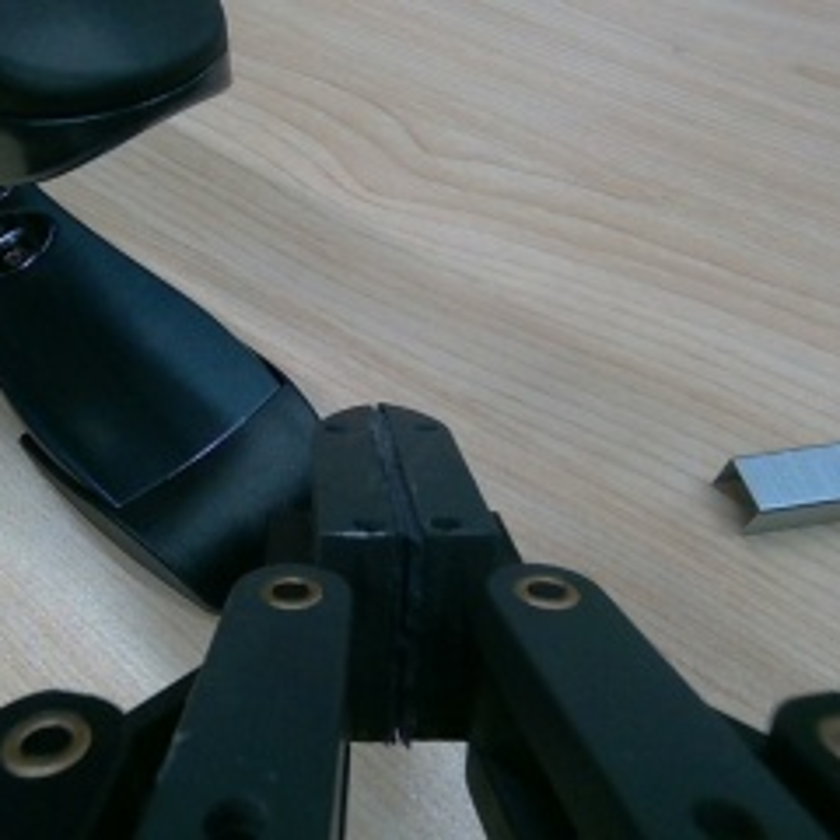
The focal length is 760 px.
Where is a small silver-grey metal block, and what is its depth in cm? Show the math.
Location: (827, 481)
Opposite edges: (817, 445), (827, 518)
Apparent span = √((827 − 817)² + (518 − 445)²) = 74 px
Real span ≈ 1.4 cm
Distance = focal length × real span / apparent span = 760 × 1.4 / 74 = 14.4 cm
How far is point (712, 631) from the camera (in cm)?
14.0
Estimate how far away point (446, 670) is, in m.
0.078
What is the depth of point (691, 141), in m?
0.225
